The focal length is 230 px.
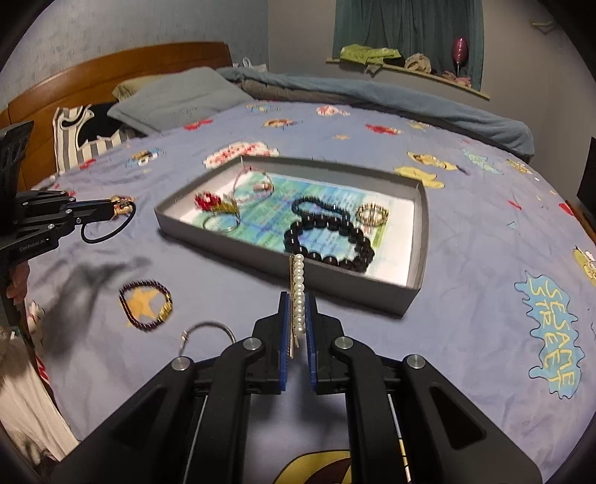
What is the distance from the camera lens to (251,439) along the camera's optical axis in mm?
96

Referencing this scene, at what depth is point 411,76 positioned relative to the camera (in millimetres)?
1479

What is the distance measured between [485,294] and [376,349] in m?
0.13

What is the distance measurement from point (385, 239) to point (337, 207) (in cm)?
7.3

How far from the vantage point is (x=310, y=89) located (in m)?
0.99

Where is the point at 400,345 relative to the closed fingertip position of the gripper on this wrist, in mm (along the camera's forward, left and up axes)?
(9, -74, -35)

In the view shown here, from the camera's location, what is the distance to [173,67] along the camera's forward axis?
97.2 cm

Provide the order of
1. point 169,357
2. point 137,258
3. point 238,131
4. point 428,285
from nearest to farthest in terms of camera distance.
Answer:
1. point 169,357
2. point 428,285
3. point 137,258
4. point 238,131

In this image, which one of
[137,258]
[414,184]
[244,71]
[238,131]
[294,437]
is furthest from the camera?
[244,71]

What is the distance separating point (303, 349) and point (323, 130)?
2.011 feet

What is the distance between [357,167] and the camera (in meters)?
0.29

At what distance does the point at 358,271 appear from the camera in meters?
0.19

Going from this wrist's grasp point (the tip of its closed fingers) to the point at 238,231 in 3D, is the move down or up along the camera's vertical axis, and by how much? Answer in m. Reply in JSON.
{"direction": "up", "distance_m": 0.051}

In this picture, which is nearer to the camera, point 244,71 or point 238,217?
point 238,217

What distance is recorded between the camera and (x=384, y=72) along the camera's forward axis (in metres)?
1.57

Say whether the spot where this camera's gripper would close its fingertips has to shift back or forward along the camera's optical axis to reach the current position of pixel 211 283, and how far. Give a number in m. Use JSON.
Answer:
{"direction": "forward", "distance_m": 0.064}

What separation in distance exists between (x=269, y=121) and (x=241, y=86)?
68.4cm

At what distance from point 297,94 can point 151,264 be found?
1135 mm

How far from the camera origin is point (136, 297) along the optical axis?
0.587 feet

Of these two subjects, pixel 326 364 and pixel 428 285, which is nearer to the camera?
pixel 326 364

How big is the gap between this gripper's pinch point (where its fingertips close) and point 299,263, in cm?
2.7

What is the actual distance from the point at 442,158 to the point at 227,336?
0.59 metres

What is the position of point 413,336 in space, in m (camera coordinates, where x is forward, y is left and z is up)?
(0.142, -0.087, -0.068)

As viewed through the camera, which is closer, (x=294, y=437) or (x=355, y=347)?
(x=355, y=347)

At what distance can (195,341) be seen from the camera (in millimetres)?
148

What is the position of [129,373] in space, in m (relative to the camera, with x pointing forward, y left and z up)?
(0.123, 0.130, -0.102)

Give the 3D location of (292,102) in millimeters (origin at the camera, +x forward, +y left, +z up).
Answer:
(1020, 15, 732)
